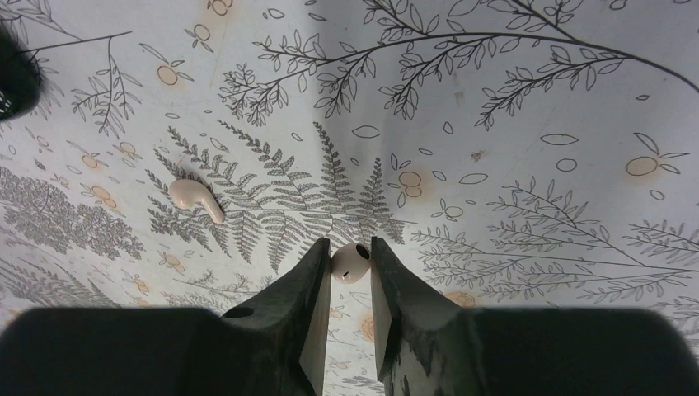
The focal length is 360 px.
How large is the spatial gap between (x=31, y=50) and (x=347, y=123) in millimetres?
140

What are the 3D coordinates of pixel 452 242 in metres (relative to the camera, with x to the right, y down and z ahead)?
(0.046, 0.018, 0.163)

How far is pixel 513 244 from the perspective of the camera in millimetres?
155

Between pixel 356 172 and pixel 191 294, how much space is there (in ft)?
0.60

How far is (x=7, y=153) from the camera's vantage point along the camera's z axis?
0.673ft

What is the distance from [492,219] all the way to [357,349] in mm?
155

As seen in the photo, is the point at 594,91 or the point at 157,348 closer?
the point at 157,348

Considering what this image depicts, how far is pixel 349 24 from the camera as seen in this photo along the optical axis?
11.2 cm

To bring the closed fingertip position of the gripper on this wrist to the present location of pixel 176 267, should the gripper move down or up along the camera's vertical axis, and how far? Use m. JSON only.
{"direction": "down", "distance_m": 0.027}

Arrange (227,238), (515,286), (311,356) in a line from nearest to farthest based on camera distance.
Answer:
(311,356)
(515,286)
(227,238)

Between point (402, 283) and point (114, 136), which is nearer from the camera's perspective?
point (402, 283)

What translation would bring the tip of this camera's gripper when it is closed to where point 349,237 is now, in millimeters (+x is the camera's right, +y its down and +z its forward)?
(-1, -1, 29)

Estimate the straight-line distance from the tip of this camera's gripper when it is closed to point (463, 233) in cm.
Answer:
5.1

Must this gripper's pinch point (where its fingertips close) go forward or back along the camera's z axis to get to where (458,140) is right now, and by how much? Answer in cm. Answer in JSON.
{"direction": "back", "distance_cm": 2.0}

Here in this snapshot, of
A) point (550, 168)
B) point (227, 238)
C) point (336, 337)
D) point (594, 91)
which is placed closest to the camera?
point (594, 91)

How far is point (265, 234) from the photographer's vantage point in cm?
19.4

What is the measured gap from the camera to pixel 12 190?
23.1cm

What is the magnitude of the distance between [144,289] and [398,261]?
24.9cm

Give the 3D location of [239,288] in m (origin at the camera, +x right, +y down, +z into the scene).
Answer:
(-0.076, 0.058, 0.240)

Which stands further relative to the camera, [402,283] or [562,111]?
[562,111]

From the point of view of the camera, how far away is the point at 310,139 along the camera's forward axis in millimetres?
145

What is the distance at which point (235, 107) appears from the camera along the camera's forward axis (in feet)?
0.47

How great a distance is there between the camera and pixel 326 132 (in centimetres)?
14.1

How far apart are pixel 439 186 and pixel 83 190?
20.7cm

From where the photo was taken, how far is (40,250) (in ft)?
0.92

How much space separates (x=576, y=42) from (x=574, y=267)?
3.84 inches

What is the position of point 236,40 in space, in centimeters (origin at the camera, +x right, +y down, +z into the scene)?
(-4.1, -5.7, 12.5)
